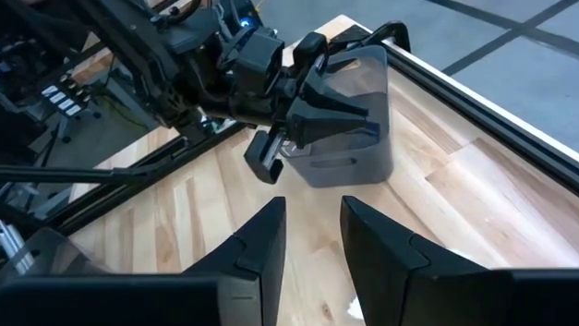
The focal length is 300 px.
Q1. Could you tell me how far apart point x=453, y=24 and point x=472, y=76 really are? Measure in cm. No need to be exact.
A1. roughly 53 centimeters

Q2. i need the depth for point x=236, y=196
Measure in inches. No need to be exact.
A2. roughly 19 inches

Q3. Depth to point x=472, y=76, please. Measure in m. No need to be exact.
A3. roughly 1.53 meters

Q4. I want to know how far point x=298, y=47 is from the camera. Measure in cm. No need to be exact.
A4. roughly 35 centimeters

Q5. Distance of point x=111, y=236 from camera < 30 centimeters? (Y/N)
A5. N

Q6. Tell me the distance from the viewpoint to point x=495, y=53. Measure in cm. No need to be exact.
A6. roughly 156 centimeters

